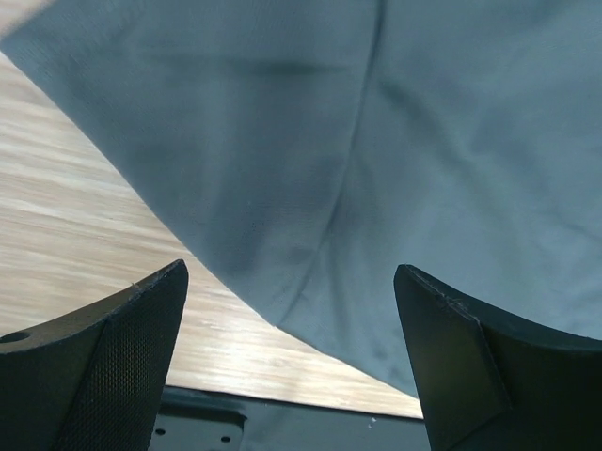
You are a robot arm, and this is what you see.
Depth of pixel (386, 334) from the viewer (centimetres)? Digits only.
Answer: 21.5
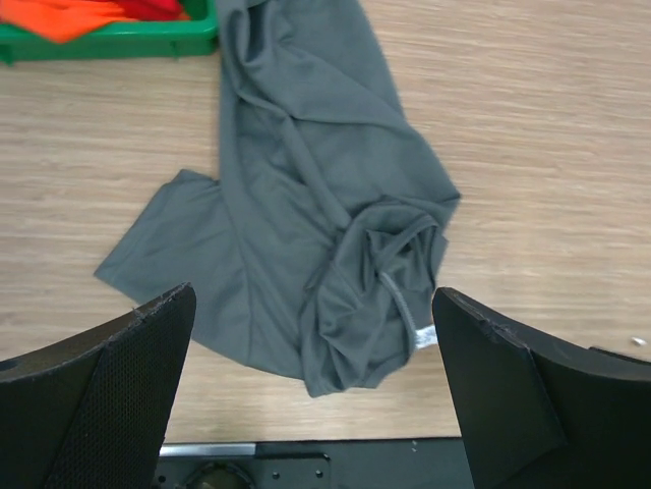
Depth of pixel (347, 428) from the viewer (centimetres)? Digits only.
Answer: 38.3
